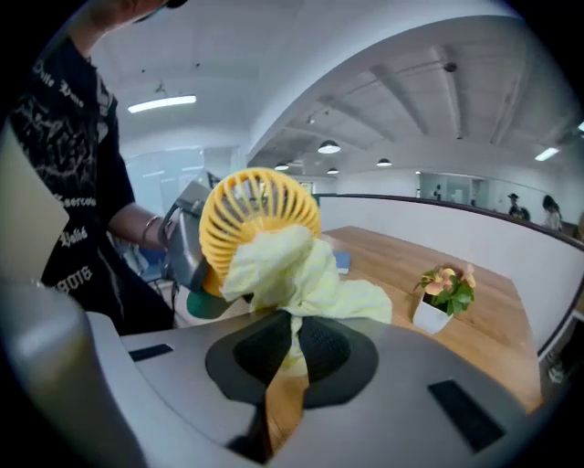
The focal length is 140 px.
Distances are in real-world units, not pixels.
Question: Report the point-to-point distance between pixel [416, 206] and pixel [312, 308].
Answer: 81.6 cm

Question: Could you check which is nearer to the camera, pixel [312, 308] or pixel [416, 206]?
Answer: Pixel [312, 308]

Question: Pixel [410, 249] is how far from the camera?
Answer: 55.3 cm

